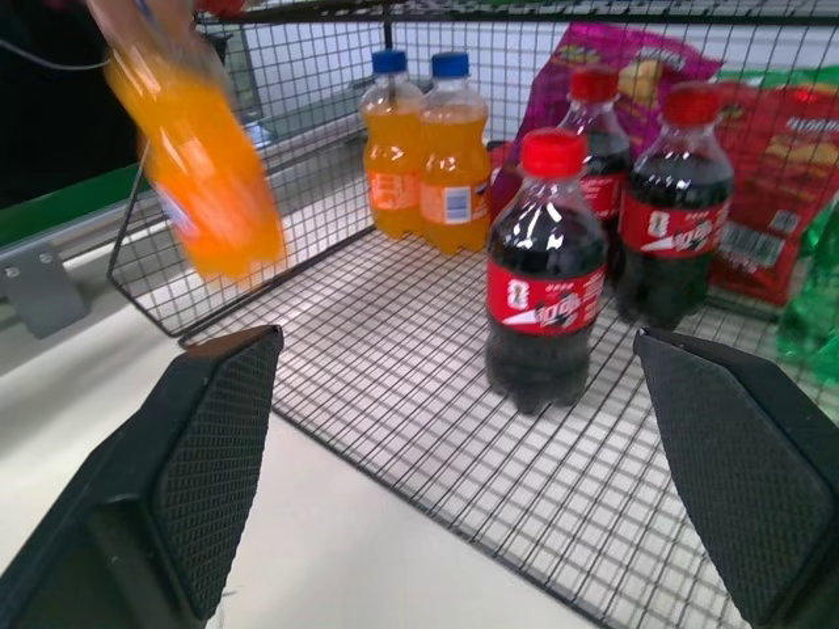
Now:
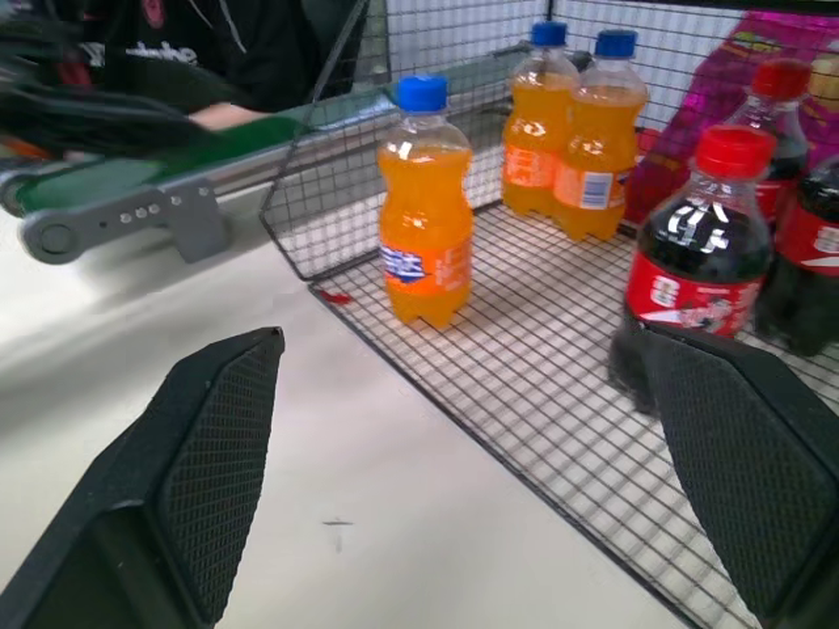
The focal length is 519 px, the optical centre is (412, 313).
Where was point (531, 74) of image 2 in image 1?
[379, 100]
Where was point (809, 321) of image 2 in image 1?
[659, 300]
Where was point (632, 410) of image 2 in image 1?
[515, 413]
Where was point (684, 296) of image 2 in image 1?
[536, 296]
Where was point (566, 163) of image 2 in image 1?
[426, 182]
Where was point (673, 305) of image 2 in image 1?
[527, 307]
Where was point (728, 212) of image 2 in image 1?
[559, 211]
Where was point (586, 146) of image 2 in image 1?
[441, 163]
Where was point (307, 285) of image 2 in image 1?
[177, 341]
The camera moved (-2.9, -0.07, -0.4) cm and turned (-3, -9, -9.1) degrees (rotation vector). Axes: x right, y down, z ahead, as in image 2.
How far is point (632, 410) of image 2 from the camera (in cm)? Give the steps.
In image 1: (515, 413)
Lens distortion: small
Without the rotation = (515, 413) rotated by (3, 9, 9.1) degrees = (586, 411)
Shift in x = 586 − 632 = -46 px
Pixels from centre = 586 − 412 = 174 px
Depth = (focal length × move right − pixels from centre × move ahead) / shift = (519 × (-2.9) − 174 × (-0.4)) / (-46) = (-1505.1 − (-69.6)) / (-46) = -1435.5 / (-46) = 31.2 cm
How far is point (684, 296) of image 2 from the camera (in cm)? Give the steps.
In image 1: (536, 296)
Lens distortion: small
Without the rotation = (536, 296) rotated by (3, 9, 9.1) degrees = (630, 295)
Shift in x = 630 − 684 = -54 px
Pixels from centre = 630 − 412 = 218 px
Depth = (focal length × move right − pixels from centre × move ahead) / shift = (519 × (-2.9) − 218 × (-0.4)) / (-54) = (-1505.1 − (-87.2)) / (-54) = -1417.9 / (-54) = 26.3 cm
